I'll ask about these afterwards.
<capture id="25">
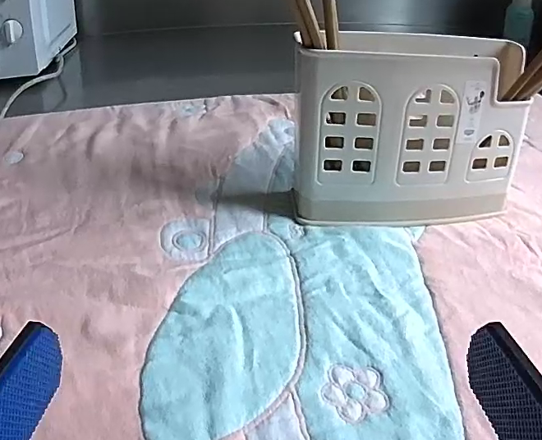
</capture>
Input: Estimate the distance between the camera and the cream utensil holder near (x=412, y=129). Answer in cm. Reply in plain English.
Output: About 36.6 centimetres from the camera.
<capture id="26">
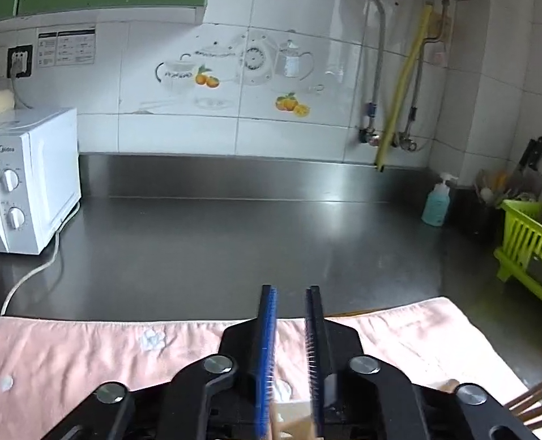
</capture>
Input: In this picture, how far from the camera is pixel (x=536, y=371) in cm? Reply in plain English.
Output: Looks like 43.9 centimetres.
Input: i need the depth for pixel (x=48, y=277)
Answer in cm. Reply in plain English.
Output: That's 54.7 centimetres.
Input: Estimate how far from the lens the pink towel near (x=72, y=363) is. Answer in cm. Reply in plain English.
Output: 38.4 centimetres from the camera.
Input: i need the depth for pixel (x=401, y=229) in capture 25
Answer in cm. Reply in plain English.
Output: It's 40.9 centimetres away.
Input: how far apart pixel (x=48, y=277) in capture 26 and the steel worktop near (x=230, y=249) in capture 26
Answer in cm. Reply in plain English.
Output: Roughly 38.0 centimetres.
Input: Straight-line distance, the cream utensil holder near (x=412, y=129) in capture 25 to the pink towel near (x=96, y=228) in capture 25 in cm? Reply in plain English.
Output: My estimate is 26.3 centimetres.
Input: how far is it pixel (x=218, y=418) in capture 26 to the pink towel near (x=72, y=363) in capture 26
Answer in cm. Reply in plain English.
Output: The distance is about 43.0 centimetres.
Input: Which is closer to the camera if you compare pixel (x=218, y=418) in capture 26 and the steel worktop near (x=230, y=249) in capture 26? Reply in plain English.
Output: Pixel (x=218, y=418) in capture 26.
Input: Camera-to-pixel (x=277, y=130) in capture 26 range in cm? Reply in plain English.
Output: The depth is 96.9 centimetres.
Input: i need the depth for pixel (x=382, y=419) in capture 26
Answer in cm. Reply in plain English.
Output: Maybe 6.1 centimetres.
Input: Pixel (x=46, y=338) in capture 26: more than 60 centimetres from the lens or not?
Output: No.
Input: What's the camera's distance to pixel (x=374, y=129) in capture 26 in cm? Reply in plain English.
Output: The camera is 101.0 centimetres from pixel (x=374, y=129) in capture 26.
